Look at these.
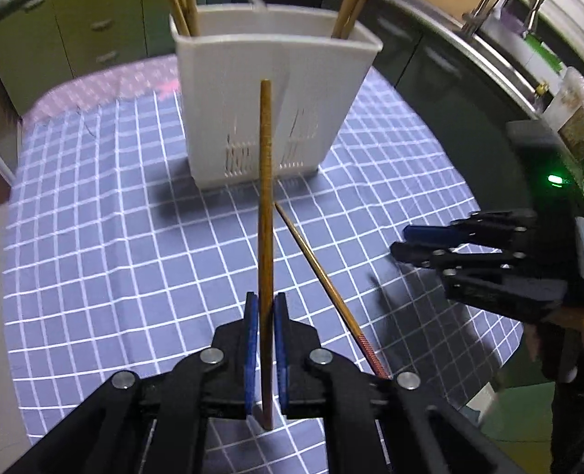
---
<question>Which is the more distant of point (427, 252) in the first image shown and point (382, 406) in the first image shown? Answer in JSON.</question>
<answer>{"estimate": "point (427, 252) in the first image shown"}</answer>
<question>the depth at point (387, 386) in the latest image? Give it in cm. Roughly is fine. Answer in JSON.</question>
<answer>{"estimate_cm": 7}</answer>
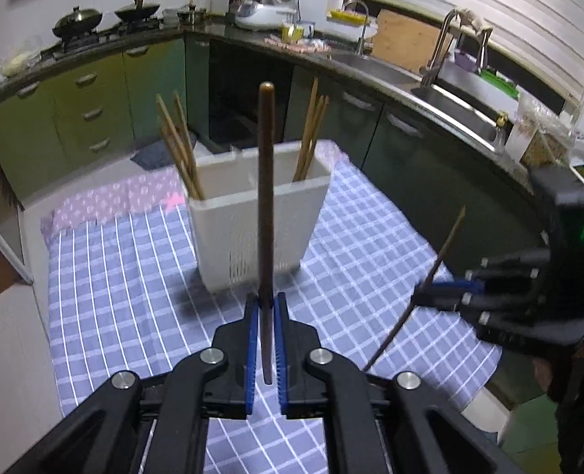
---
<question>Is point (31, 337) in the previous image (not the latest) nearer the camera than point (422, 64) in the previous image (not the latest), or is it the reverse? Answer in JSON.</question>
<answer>{"estimate": "point (31, 337) in the previous image (not the latest)"}</answer>
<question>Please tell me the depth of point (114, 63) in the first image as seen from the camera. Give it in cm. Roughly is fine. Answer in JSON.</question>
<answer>{"estimate_cm": 118}</answer>
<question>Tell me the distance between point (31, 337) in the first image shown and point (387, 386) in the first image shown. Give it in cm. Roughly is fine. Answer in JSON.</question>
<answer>{"estimate_cm": 28}</answer>
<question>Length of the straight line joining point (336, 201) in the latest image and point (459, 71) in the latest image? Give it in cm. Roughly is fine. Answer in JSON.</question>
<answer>{"estimate_cm": 110}</answer>
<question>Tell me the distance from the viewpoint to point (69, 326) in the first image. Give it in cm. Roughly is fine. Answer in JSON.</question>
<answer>{"estimate_cm": 18}</answer>
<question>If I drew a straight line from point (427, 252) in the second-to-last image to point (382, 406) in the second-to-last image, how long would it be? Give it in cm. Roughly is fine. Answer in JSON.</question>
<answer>{"estimate_cm": 16}</answer>
